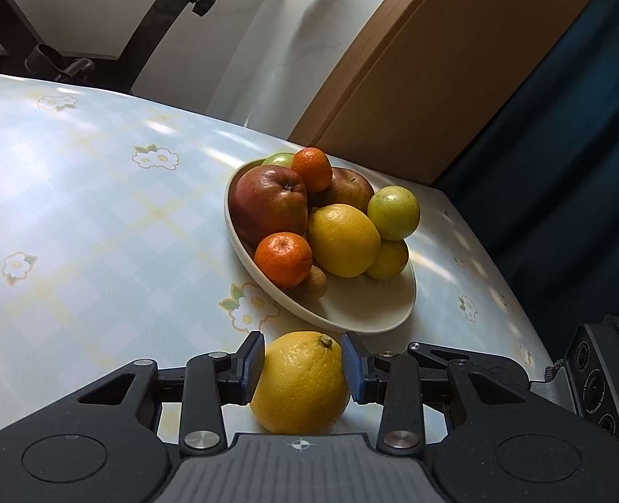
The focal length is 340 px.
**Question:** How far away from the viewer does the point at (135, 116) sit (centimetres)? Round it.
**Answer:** 30 cm

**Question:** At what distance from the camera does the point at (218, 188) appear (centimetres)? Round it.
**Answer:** 30 cm

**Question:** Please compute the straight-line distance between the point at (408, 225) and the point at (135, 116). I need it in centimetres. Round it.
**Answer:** 29 cm

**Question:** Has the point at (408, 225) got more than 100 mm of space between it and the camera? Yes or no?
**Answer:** Yes

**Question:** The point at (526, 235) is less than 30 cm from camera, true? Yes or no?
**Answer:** No

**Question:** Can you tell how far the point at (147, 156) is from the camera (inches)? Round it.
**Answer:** 11 in

